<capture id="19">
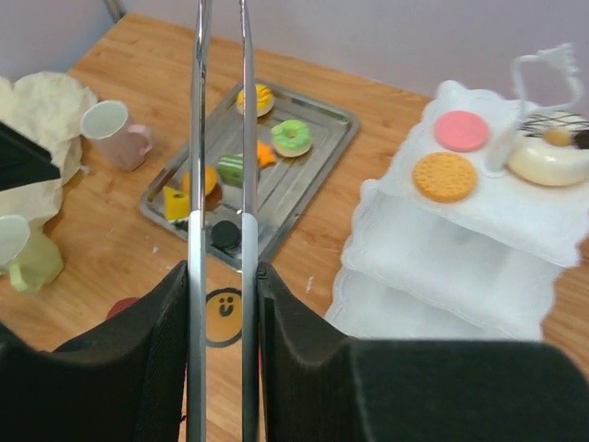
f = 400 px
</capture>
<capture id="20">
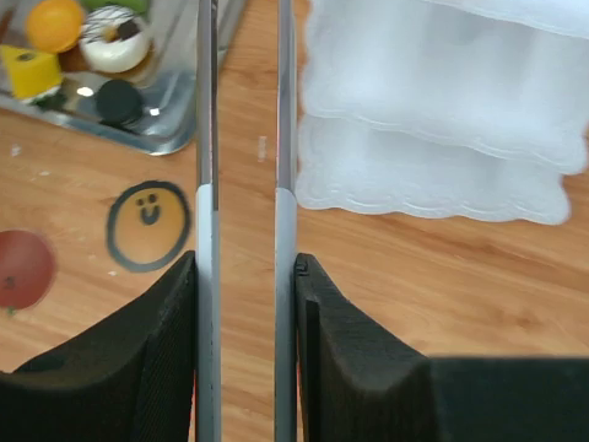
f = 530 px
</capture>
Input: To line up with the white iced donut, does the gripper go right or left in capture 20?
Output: Left.
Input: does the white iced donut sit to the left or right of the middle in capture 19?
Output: Right.
